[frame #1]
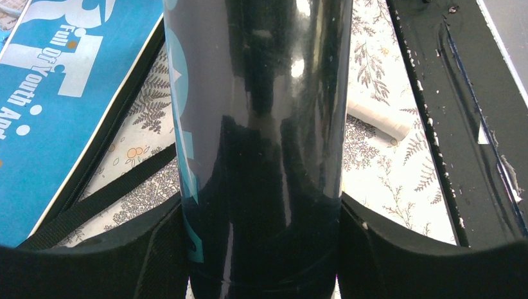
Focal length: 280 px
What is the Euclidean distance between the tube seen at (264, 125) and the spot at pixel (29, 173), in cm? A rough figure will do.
29

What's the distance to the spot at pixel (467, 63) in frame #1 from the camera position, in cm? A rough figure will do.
34

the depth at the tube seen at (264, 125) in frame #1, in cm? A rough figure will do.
8

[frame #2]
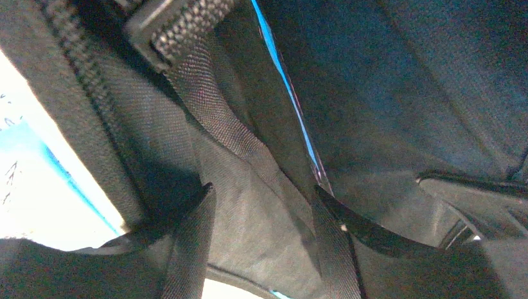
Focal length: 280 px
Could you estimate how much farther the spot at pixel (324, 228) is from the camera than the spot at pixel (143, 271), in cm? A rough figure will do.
5

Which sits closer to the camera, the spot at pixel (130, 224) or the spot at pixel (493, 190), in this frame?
spot at pixel (130, 224)

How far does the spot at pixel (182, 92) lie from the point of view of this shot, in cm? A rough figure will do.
12

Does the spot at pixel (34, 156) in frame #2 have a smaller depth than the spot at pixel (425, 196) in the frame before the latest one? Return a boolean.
True

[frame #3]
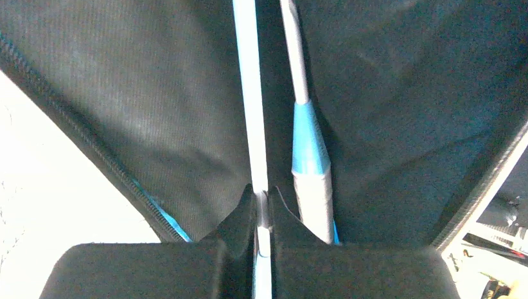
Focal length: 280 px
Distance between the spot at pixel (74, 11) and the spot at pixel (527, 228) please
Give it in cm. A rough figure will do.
37

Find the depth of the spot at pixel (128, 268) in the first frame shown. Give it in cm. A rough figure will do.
7

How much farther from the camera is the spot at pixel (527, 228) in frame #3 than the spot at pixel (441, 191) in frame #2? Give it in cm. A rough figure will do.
9

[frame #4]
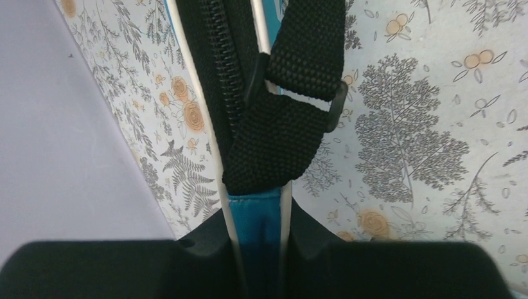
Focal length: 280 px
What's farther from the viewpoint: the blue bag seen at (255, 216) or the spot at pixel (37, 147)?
spot at pixel (37, 147)

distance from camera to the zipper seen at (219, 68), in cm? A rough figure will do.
8

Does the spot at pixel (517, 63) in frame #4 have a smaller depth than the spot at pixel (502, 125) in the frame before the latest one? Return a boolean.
False

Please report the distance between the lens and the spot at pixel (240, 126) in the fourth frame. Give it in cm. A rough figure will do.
8

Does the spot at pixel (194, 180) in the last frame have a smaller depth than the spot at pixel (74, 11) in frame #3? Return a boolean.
False

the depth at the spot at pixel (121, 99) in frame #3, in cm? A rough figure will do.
12

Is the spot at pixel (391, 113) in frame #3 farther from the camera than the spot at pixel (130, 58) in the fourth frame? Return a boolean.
False

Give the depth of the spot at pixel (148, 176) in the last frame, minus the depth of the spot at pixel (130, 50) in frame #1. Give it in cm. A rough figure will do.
16

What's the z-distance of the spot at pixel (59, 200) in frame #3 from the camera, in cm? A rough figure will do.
13

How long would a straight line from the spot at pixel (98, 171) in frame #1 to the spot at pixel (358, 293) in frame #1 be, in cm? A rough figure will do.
29

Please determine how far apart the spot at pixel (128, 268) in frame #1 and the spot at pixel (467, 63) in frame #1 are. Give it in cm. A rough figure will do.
42

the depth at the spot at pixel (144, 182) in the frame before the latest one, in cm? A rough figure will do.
15

